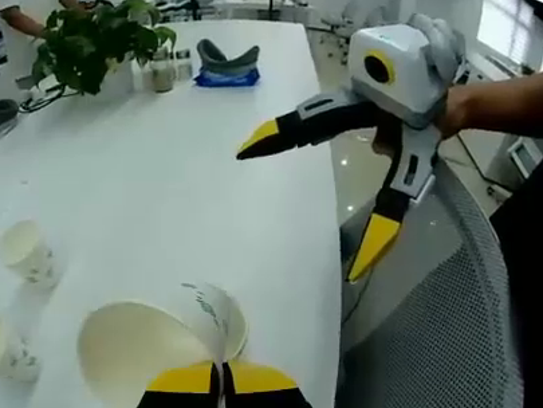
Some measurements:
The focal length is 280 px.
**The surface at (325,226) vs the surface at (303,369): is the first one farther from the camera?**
yes

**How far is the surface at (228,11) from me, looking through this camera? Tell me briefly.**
The surface at (228,11) appears at a camera distance of 295.0 centimetres.

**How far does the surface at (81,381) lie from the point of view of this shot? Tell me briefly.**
From the lens, the surface at (81,381) is about 21.5 centimetres away.

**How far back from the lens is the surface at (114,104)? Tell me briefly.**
From where the picture was taken, the surface at (114,104) is about 65.8 centimetres away.

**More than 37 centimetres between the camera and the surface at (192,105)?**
yes

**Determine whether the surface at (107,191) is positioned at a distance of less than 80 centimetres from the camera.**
yes

